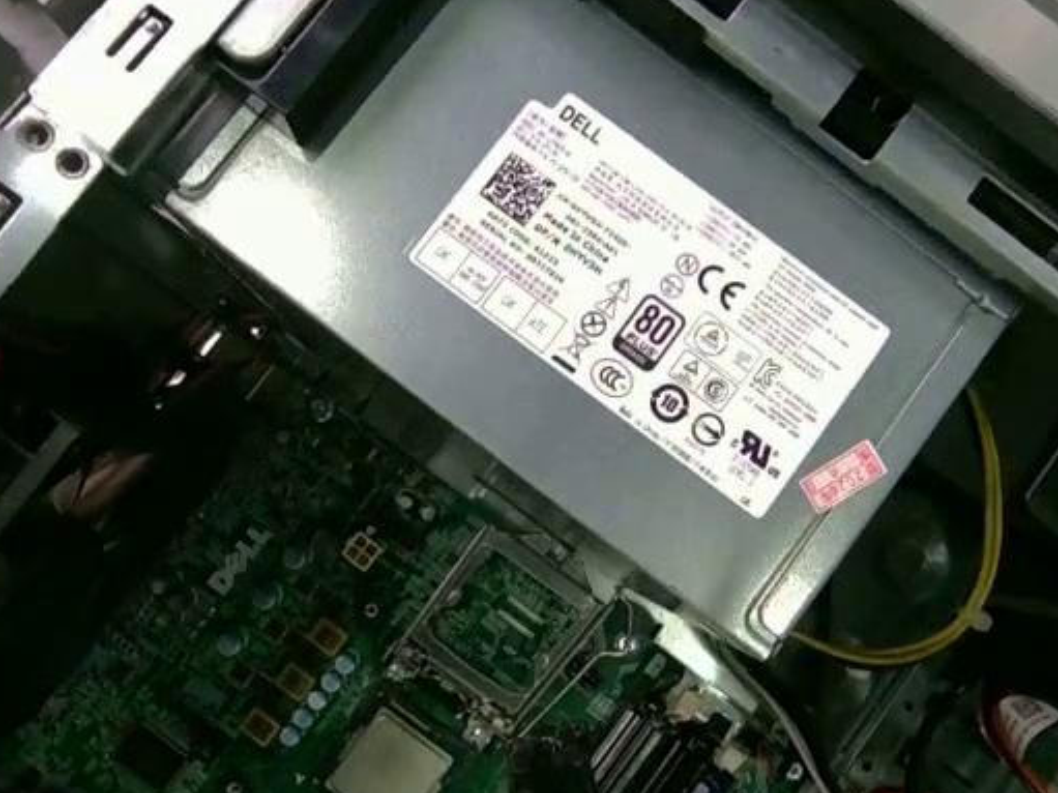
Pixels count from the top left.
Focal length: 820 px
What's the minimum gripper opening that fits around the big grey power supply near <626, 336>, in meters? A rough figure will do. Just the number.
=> 0.08
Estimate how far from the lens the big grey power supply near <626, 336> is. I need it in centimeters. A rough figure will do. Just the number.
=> 15
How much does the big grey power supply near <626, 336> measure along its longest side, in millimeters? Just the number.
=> 117
